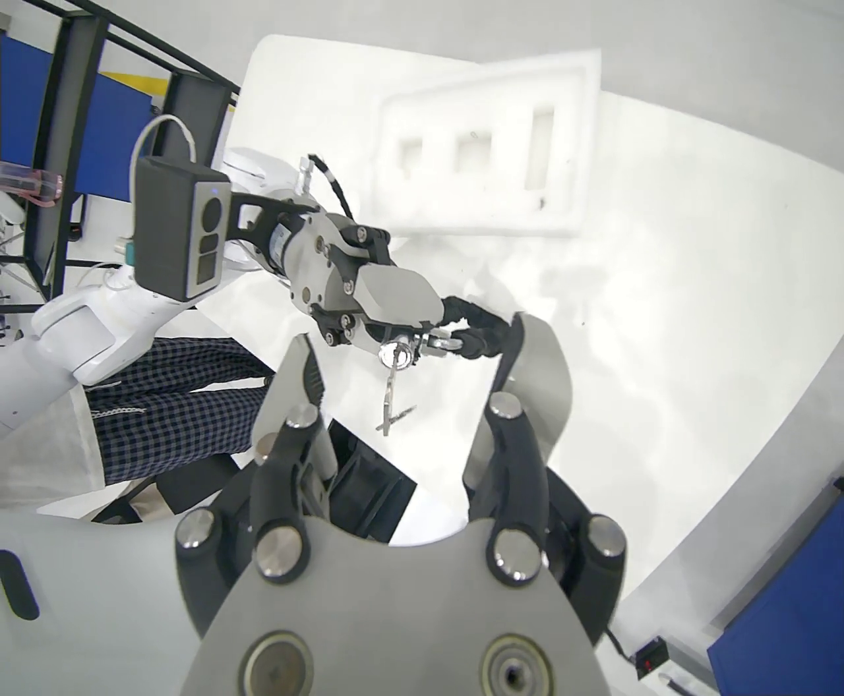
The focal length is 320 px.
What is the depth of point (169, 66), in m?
0.951
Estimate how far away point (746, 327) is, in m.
0.319
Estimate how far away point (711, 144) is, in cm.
31.9
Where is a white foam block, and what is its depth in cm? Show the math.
Location: (484, 148)
Edges: (371, 141), (594, 142)
Size in the image = √((594 − 371)² + (142 − 141)²) = 223 px
Real size ≈ 30.1 cm
Distance from the camera = focal length × real size ÷ size in the image = 320 × 30.1 ÷ 223 = 43.2 cm
